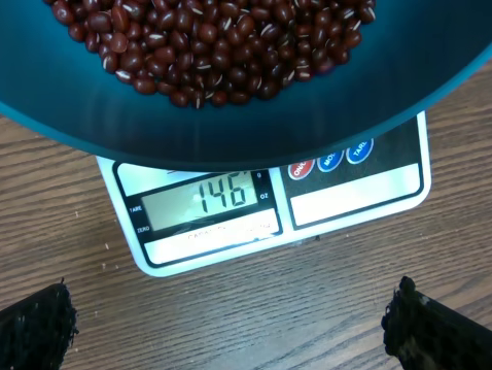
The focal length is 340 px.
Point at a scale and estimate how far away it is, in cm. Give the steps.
Location: (201, 217)
Edges: (118, 218), (429, 175)
Size in the image = √((429 - 118)² + (218 - 175)²) = 314 px
Physical size ≈ 15.3 cm
Depth = focal length · physical size / size in the image = 340 · 15.3 / 314 = 16.6 cm
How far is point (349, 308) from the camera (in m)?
0.190
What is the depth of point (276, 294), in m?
0.186
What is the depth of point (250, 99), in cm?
12.5
